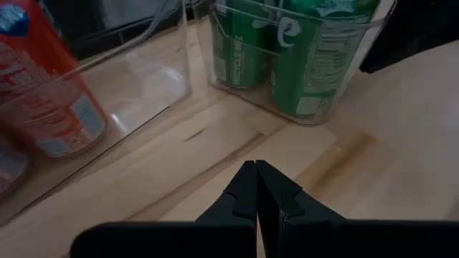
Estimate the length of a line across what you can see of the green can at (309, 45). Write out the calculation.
Physical size ≈ 6.2 cm
Opposite edges: (277, 31), (349, 64)
Size in the image = √((349 − 277)² + (64 − 31)²) = 79 px
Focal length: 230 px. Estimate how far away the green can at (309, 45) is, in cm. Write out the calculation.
Distance = focal length × physical size ÷ size in the image = 230 × 6.2 ÷ 79 = 18.1 cm
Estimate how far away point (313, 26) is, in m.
0.16
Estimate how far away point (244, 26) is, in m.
0.20
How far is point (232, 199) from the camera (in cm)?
6.8
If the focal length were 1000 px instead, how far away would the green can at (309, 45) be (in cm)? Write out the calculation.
Distance = focal length × physical size ÷ size in the image = 1000 × 6.2 ÷ 79 = 78.5 cm
